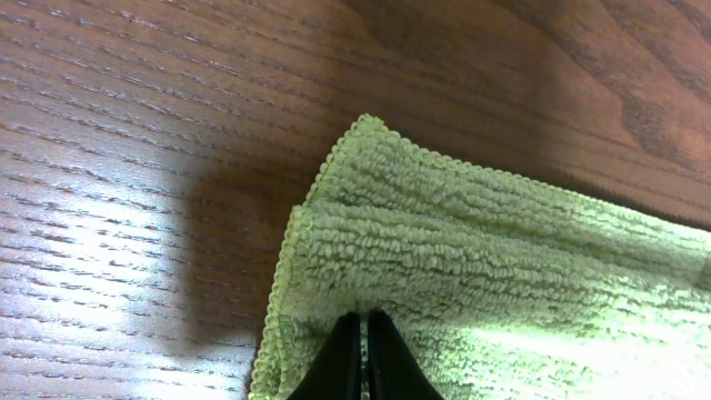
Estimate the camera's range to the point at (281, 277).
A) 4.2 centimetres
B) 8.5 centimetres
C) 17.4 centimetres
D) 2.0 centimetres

B) 8.5 centimetres

